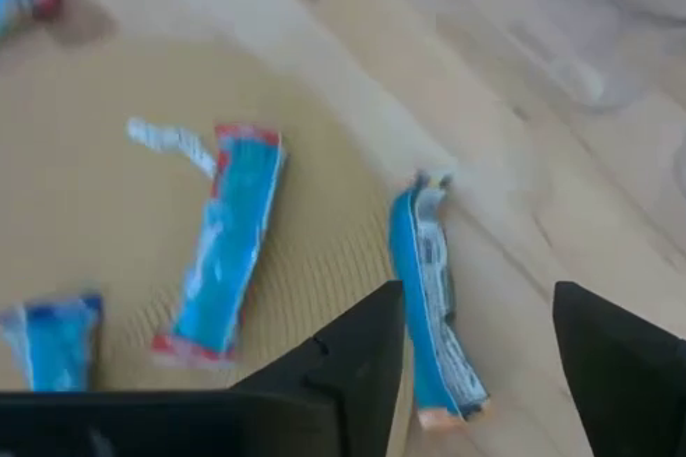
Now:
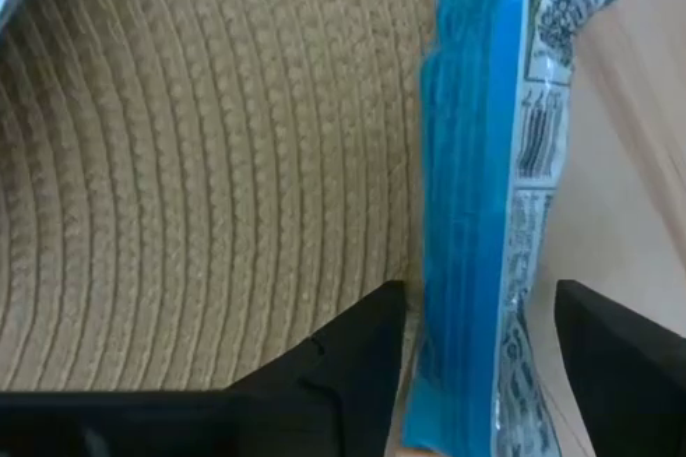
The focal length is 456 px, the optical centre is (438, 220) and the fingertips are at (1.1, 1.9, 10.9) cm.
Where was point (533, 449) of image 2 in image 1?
[467, 385]
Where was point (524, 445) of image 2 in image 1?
[462, 384]
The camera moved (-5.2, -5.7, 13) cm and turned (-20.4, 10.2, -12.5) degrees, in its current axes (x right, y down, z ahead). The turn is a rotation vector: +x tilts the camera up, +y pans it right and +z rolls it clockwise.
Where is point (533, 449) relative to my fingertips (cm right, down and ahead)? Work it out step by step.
Same point in image 1: (467, 385)
Lens distortion: small
Without the rotation = (467, 385) rotated by (20.4, -10.2, 12.5) degrees = (369, 211)
Disparity in y = 211 - 449 = -238 px
Pixels from centre = 211 - 220 = -9 px
Depth = (focal length × move down - pixels from centre × move ahead) / disparity = (456 × (-5.7) - (-9) × 13) / (-238) = (-2599.2 - (-117)) / (-238) = -2482.2 / (-238) = 10.4 cm
Right of the camera = (x - centre x) × depth / focal length = (533 - 438) × 10.4 / 456 = 2.2 cm
Down from the camera = (y - centre y) × depth / focal length = (449 - 220) × 10.4 / 456 = 5.2 cm
From the fingertips = (right, down, depth) - fingertips = (2.2, 5.2, 10.4) - (1.1, 1.9, 10.9) = (1.1, 3.3, -0.5) cm
Between the fingers? no
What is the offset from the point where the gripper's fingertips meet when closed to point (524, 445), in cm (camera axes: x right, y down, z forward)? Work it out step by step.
Same point in image 1: (462, 384)
Lens distortion: small
Without the rotation = (462, 384) rotated by (20.4, -10.2, 12.5) degrees = (364, 209)
Disparity in y = 209 - 445 = -236 px
Pixels from centre = 209 - 220 = -11 px
Depth = (focal length × move down - pixels from centre × move ahead) / disparity = (456 × (-5.7) - (-11) × 13) / (-236) = (-2599.2 - (-143)) / (-236) = -2456.2 / (-236) = 10.4 cm
Right of the camera = (x - centre x) × depth / focal length = (524 - 438) × 10.4 / 456 = 2.0 cm
Down from the camera = (y - centre y) × depth / focal length = (445 - 220) × 10.4 / 456 = 5.1 cm
From the fingertips = (right, down, depth) - fingertips = (2.0, 5.1, 10.4) - (1.1, 1.9, 10.9) = (0.9, 3.2, -0.5) cm
Between the fingers? no
